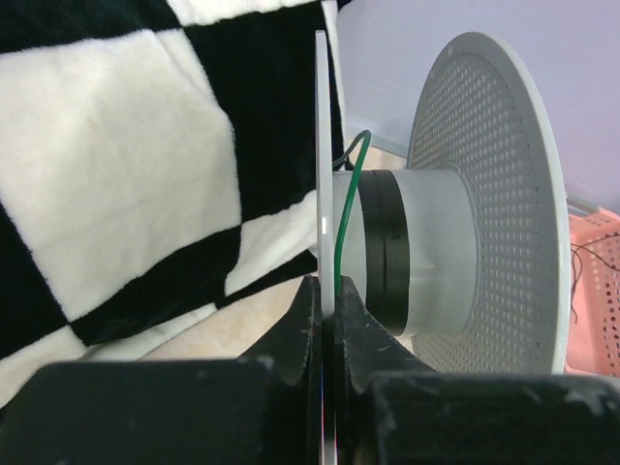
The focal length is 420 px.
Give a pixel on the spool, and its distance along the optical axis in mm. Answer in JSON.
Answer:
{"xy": [441, 252], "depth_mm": 160}

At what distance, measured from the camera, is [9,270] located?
0.769 ft

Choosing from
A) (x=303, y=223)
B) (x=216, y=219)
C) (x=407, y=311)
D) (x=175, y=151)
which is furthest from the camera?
(x=303, y=223)

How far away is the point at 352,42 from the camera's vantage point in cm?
52.1

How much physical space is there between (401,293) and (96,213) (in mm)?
195

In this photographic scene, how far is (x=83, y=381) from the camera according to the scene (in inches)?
1.35

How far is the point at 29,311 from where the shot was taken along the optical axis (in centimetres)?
25.1

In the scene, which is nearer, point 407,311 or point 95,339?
point 407,311

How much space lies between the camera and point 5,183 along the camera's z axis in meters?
0.222

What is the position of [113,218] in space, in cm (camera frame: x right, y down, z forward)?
(-12.3, -0.9, 26.9)

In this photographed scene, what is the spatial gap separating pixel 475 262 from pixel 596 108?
1.903ft

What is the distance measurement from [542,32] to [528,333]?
49.4 centimetres

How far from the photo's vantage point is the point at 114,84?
0.255m

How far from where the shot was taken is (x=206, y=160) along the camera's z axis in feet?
1.004

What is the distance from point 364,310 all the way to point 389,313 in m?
0.059

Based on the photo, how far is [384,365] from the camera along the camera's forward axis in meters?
0.076

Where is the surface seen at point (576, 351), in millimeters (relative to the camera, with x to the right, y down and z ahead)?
(443, 197, 668)

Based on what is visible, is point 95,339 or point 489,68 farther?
point 95,339
